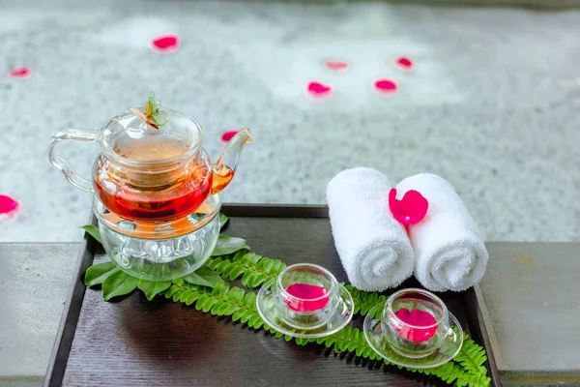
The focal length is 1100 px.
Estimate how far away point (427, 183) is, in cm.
116.4
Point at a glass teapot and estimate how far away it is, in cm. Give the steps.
Pixel: (151, 163)
Edges: (50, 159), (234, 166)
Span in pixels = sqrt((234 - 50)^2 + (166 - 159)^2) = 184 px
Actual span: about 17.6 cm
Depth = focal length * actual span / span in pixels = 1100 * 17.6 / 184 = 105.2 cm
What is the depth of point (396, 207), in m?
1.115
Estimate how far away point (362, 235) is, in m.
1.087
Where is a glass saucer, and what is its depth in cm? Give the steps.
Pixel: (405, 361)
Edges: (364, 335), (458, 350)
Span in pixels = sqrt((458 - 364)^2 + (350 - 335)^2) = 95 px
Actual span: about 9.1 cm
Depth = focal length * actual span / span in pixels = 1100 * 9.1 / 95 = 105.4 cm
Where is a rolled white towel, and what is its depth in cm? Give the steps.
Pixel: (367, 230)
Edges: (347, 169), (386, 288)
Span in pixels = sqrt((386 - 347)^2 + (288 - 169)^2) = 125 px
Actual span: about 12.5 cm
Depth = focal length * actual span / span in pixels = 1100 * 12.5 / 125 = 110.0 cm
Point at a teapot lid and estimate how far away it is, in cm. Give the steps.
Pixel: (151, 134)
Edges: (101, 136), (202, 133)
Span in pixels = sqrt((202 - 101)^2 + (136 - 133)^2) = 101 px
Actual span: about 9.7 cm
Depth = focal length * actual span / span in pixels = 1100 * 9.7 / 101 = 105.6 cm
